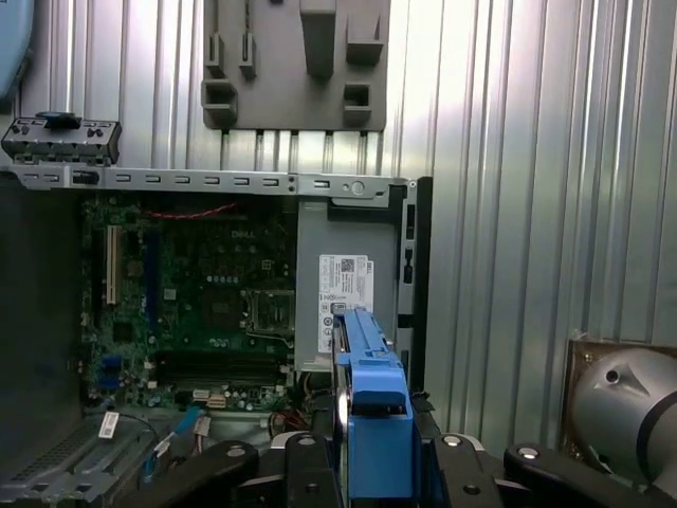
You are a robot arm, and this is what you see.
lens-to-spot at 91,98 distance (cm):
47.1
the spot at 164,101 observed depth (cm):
47.3
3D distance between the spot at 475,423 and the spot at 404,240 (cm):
29.8
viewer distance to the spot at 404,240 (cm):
31.8
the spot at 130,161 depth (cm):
47.5
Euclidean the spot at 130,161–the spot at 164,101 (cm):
7.9
